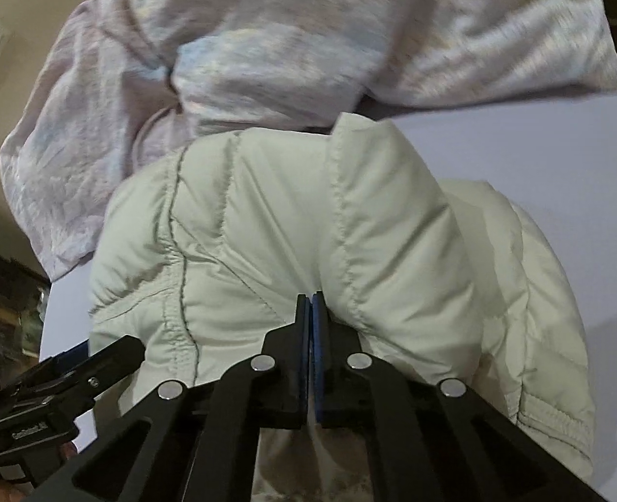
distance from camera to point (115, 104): 0.29 m
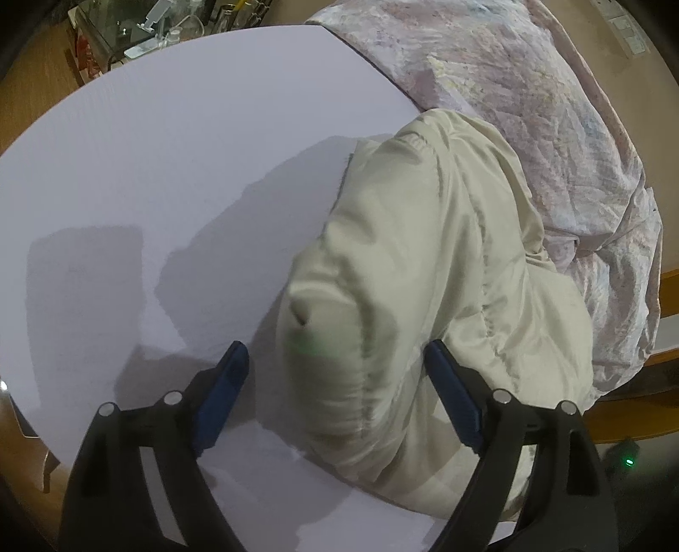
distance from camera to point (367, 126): 0.21 m
